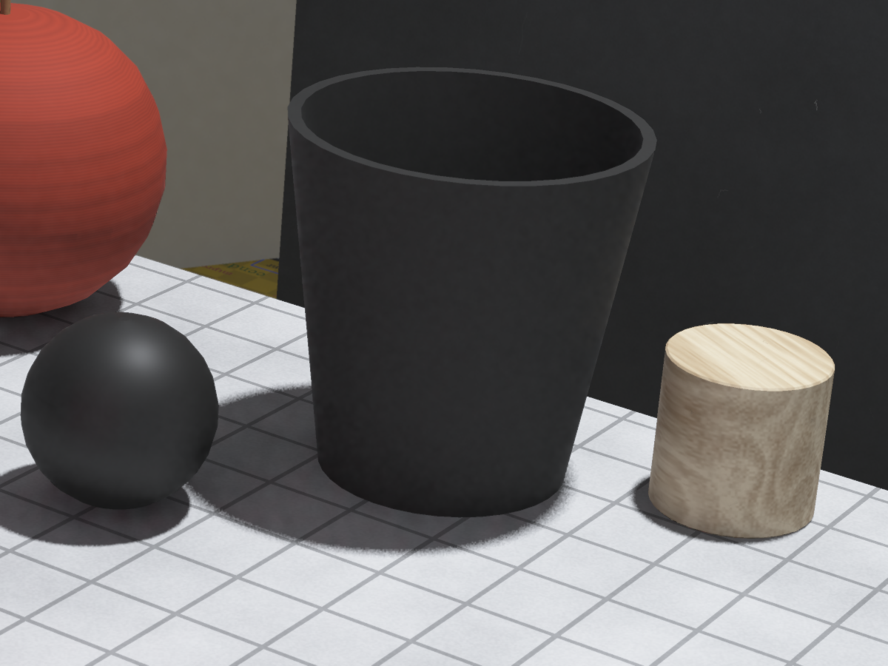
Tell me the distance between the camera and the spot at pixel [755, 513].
Around 66.6 cm.
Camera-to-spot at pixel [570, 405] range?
I'd say 66.8 cm.
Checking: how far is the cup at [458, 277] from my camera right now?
The depth is 63.5 cm.
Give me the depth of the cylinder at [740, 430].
Around 65.9 cm.
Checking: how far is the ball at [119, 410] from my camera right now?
About 63.1 cm from the camera.
